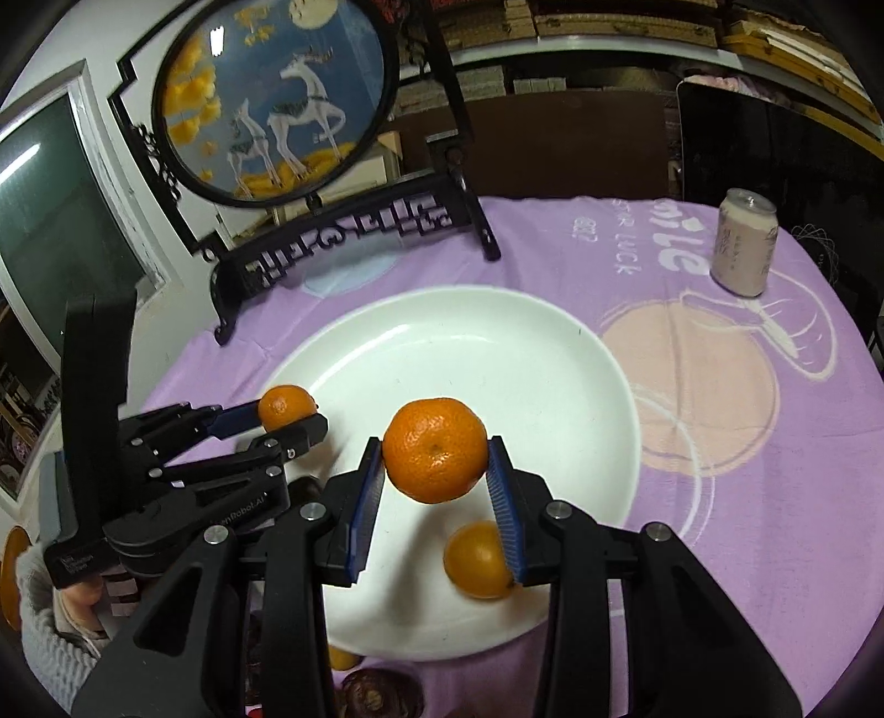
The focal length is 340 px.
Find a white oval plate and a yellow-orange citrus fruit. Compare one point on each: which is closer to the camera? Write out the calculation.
White oval plate: at (541, 382), depth ~ 21.5 cm
Yellow-orange citrus fruit: at (434, 439), depth ~ 10.7 cm
Depths: 10.7 < 21.5
Closer: yellow-orange citrus fruit
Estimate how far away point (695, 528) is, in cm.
12.5
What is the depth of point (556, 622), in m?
0.05
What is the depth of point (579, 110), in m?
0.68
